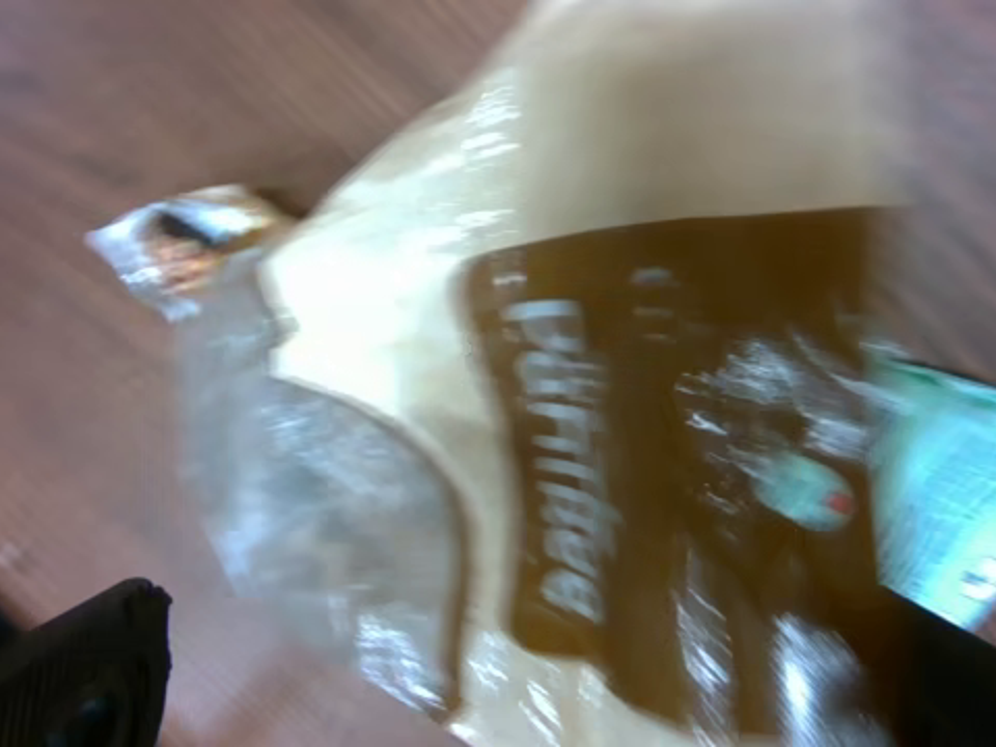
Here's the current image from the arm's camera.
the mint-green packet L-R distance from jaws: right: 10.8 cm
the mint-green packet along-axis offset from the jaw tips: 6.2 cm
